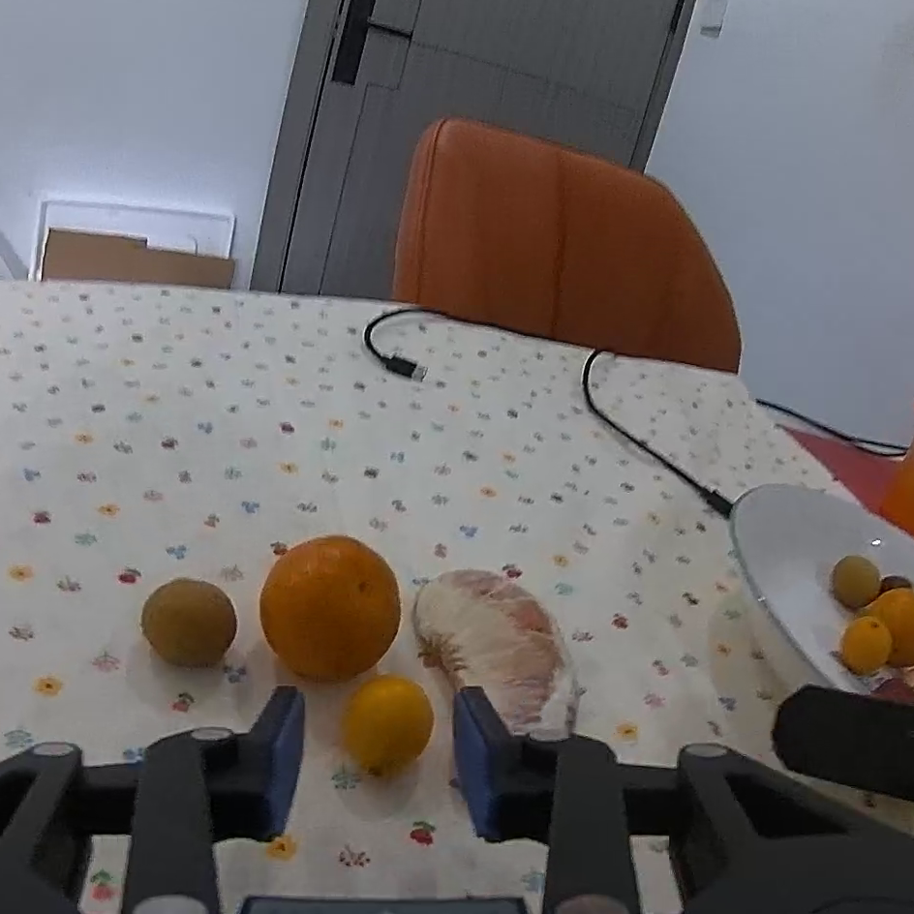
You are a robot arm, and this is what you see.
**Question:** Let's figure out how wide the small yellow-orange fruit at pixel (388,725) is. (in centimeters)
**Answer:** I'd put it at 2.4 centimeters.

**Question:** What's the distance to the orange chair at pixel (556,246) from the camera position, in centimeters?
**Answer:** The orange chair at pixel (556,246) sits about 67.9 centimeters away.

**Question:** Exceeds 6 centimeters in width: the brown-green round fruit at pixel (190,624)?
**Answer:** no

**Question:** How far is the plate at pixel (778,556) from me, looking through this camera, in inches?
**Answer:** Close to 12.1 inches.

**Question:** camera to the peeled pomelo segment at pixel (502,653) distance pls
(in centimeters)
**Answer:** Approximately 21.8 centimeters.

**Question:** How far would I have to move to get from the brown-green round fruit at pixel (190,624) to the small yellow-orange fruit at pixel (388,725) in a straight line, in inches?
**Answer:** I get 2.5 inches.

